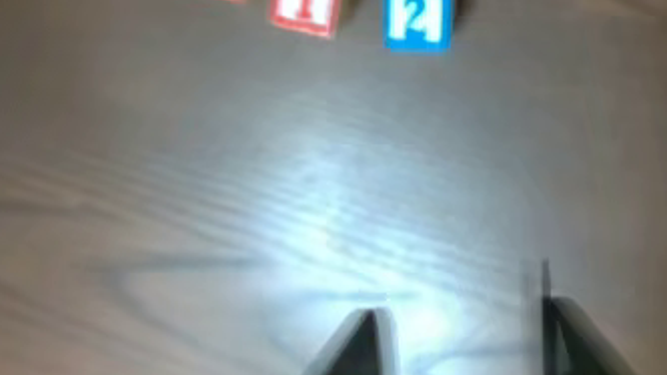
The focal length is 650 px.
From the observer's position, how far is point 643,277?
1.103ft

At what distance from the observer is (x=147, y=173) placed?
390 millimetres

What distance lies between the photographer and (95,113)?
38.4 centimetres

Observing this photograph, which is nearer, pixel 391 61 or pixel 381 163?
pixel 391 61

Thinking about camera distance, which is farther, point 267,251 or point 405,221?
point 267,251

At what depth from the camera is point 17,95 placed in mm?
392

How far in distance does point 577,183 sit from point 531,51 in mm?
75

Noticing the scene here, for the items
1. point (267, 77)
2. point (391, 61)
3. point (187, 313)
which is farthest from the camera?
point (187, 313)

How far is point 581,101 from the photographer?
1.016ft

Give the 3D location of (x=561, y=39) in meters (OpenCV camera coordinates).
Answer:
(0.112, -0.072, 0.301)

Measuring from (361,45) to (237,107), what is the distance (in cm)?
7.7

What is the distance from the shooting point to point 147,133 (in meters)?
0.38

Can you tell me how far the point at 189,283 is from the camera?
0.41 metres

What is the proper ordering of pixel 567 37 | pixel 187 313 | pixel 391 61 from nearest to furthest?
1. pixel 567 37
2. pixel 391 61
3. pixel 187 313

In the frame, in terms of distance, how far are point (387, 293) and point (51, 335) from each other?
0.720 ft

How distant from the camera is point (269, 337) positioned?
413 mm

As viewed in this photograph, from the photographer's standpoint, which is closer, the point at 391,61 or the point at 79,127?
the point at 391,61

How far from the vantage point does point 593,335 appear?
353mm

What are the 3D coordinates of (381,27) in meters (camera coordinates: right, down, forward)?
(0.024, -0.081, 0.323)

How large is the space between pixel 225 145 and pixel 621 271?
0.744 ft

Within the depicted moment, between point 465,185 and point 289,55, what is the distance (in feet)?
0.38

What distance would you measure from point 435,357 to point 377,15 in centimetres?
20.1

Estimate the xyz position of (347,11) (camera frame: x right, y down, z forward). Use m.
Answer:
(0.007, -0.089, 0.324)
